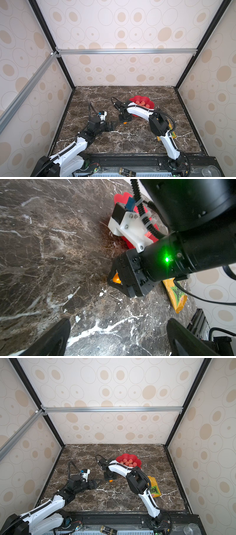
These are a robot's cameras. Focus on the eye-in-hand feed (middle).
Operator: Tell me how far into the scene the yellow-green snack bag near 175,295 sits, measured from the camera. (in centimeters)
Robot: Around 39.7 cm
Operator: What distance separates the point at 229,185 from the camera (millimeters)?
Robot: Around 66 mm
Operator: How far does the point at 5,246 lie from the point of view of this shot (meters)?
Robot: Around 0.146 m
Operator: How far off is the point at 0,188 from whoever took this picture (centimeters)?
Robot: Around 16.5 cm
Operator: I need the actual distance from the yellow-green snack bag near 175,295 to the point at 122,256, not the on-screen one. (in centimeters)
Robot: Around 36.0 cm
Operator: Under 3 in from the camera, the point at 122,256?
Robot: Nope
